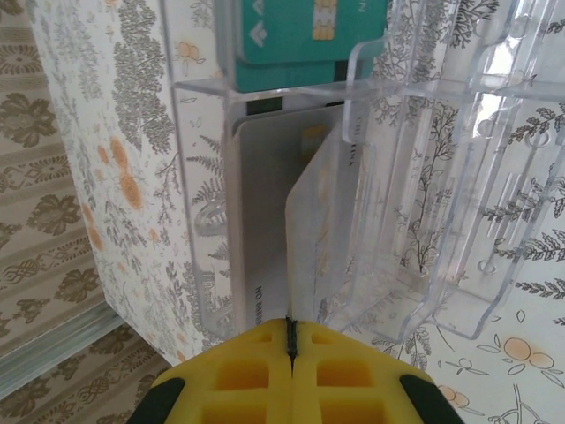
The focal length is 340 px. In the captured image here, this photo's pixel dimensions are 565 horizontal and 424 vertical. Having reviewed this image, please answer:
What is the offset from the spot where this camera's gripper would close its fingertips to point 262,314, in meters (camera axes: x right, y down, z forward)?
(-0.010, 0.002, 0.028)

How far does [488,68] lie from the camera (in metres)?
0.13

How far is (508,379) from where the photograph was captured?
0.17 m

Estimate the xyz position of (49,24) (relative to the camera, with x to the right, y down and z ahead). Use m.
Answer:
(-0.236, -0.189, 0.342)

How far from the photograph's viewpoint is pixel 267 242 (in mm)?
114

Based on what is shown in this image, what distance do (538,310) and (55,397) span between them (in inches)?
24.57

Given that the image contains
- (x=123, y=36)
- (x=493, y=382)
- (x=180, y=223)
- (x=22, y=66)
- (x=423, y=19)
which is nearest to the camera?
(x=423, y=19)

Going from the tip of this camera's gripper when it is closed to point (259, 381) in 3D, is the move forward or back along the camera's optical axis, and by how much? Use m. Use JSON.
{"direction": "back", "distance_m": 0.022}

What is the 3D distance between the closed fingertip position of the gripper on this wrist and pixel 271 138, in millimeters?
56

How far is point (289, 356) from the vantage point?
0.233 feet

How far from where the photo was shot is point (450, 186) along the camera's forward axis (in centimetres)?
15.7

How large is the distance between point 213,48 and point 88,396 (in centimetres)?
54.4

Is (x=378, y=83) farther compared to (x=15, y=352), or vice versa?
(x=15, y=352)

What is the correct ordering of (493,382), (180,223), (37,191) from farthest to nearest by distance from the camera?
(37,191) → (180,223) → (493,382)

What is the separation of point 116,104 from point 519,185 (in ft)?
1.05

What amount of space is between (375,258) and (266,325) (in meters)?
0.12

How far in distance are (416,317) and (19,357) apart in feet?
1.98

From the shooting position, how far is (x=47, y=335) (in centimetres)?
55.6

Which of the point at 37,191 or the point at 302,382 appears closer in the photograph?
the point at 302,382

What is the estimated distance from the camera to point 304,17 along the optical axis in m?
0.09

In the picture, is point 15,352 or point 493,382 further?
point 15,352

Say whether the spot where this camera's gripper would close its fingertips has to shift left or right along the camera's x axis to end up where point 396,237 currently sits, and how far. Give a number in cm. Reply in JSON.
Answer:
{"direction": "right", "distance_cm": 5.8}

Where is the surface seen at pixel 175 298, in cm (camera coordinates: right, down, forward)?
(-12.8, 9.9, 39.7)

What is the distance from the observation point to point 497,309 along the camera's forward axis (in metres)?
0.17

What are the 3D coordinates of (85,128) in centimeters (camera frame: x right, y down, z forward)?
(-22.3, -9.4, 38.0)

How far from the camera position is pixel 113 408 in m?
0.50

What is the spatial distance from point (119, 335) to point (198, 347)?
28.4 cm
